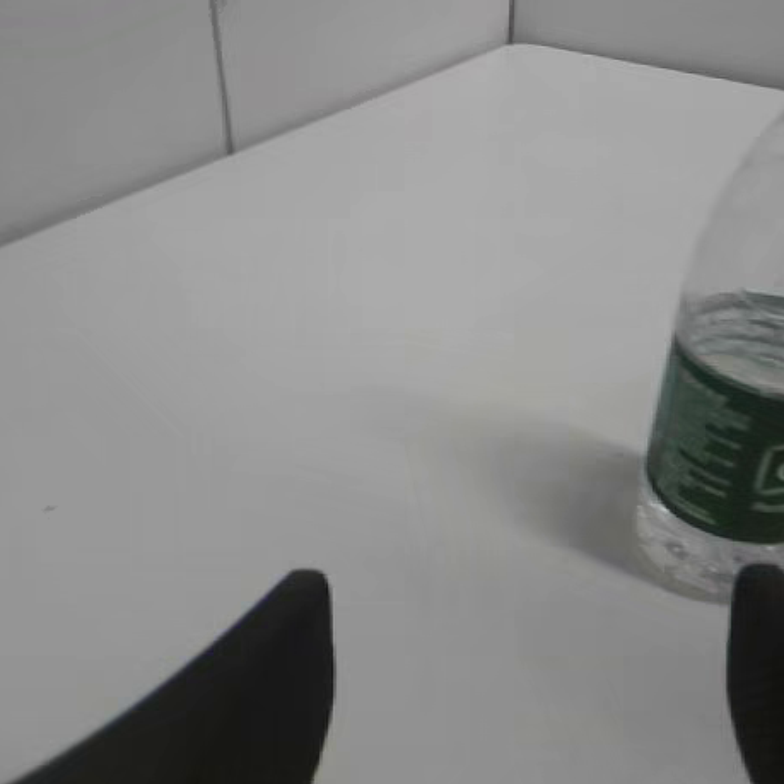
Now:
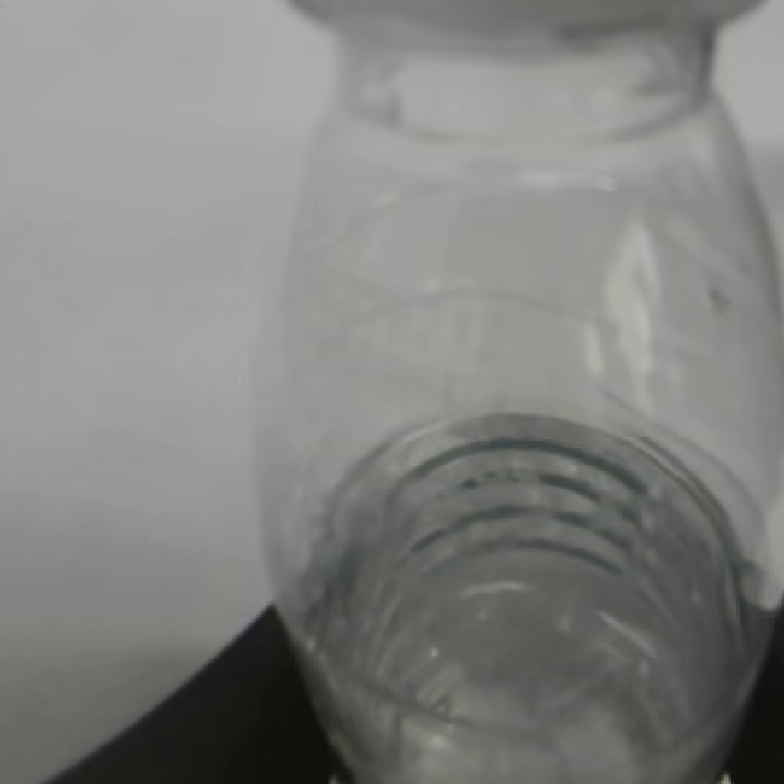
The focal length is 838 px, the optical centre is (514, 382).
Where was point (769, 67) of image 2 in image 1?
out of view
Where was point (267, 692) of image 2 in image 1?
on the gripper
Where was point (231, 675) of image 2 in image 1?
on the gripper
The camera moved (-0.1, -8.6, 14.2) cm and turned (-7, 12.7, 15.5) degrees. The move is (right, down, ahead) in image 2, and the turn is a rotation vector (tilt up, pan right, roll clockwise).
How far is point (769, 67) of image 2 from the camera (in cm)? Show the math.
Match in image 1: out of view, so can't triangulate
Depth ≈ 41.7 cm
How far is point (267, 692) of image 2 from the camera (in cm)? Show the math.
Match in image 1: it moves with the camera, so can't triangulate
Depth ≈ 8.7 cm
